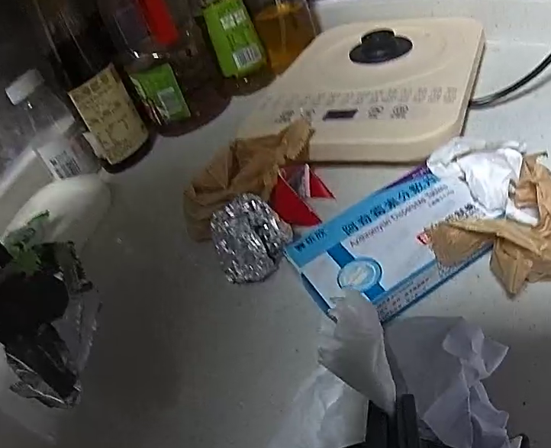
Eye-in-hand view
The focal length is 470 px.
How far away from the viewer does the spot at (x=331, y=99) sit? Roughly is fine. Reply in plain English.

Around 355 millimetres.

How far away does the red scrap at (x=301, y=193) sit from the point where this was shot? Roughly is fine. Reply in plain English.

Around 307 millimetres.

Find the distance between the spot at (x=198, y=407) and the camera. Roughly is fine. Reply in plain English.

It's 230 millimetres away.

